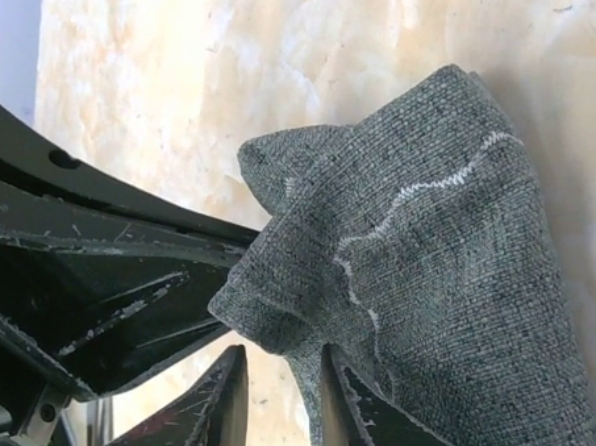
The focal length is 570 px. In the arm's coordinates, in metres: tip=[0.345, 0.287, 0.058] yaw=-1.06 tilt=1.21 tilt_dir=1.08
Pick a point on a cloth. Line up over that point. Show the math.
Cloth: pixel (397, 267)
Where the gripper would land: (306, 355)
Offset right in the image: about 0.028 m
Offset up in the image: about 0.023 m
Image right, in the arm's axes = (cos(yaw), sin(yaw)) = (cos(-1.06), sin(-1.06)) = (0.489, -0.872)
Image up, in the arm's axes = (-sin(yaw), cos(yaw)) = (0.872, 0.489)
Move = offset right * image right + offset up * image up = 0.028 * (0.489, -0.872) + 0.023 * (0.872, 0.489) = (0.034, -0.013) m
Target = tip + move = (0.345, 0.287) + (0.034, -0.013) = (0.379, 0.274) m
Distance to move = sqrt(0.034^2 + (-0.013)^2) = 0.036 m
Lined up already (within 0.02 m)? 0.036 >= 0.02, so no
